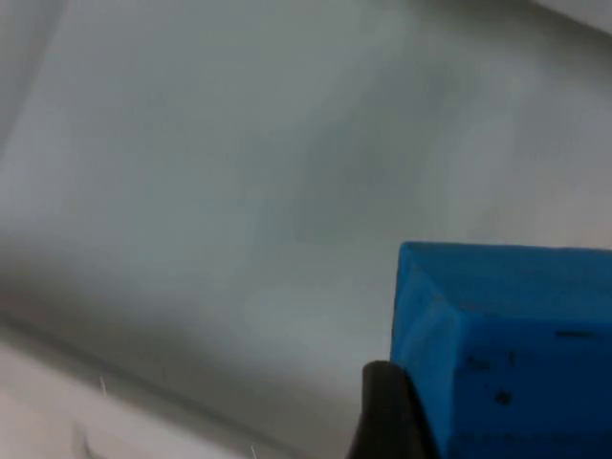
The spot at pixel (495, 256) lies at roughly 121 millimeters from the camera.
As the crow flies, the spot at pixel (218, 19) to the spot at pixel (461, 372) is 258 millimeters.
The camera sees the spot at pixel (404, 91) at a depth of 284 millimeters.
From where the picture was taken, the spot at pixel (438, 283) is about 99 millimeters away.
In this image, the spot at pixel (60, 198) is behind the spot at pixel (461, 372) by roughly 195 millimeters.
The camera is separated from the spot at pixel (516, 194) by 286 millimeters.
The Euclidean distance from the spot at pixel (404, 91) to the spot at pixel (60, 198) measures 173 millimeters.
Looking through the camera, the spot at pixel (218, 19) is about 296 millimeters away.
